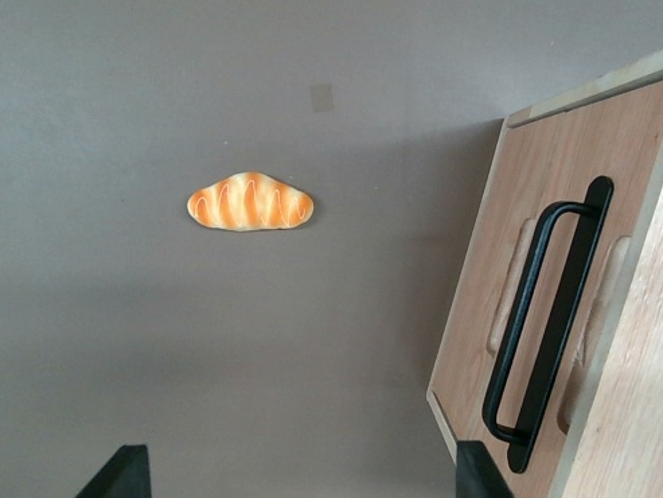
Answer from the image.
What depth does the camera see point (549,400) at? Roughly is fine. 34cm
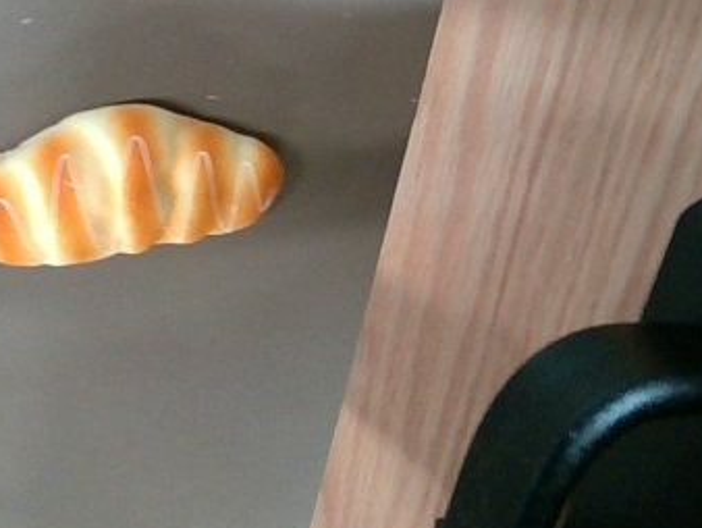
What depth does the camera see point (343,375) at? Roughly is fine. 43cm
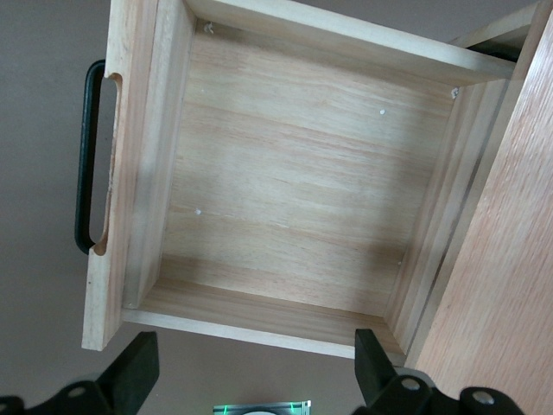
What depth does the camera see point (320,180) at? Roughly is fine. 35cm
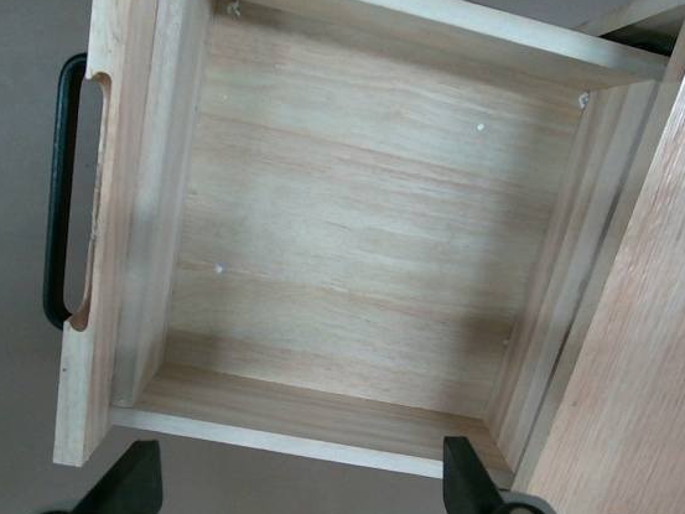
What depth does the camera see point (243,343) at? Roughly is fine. 37cm
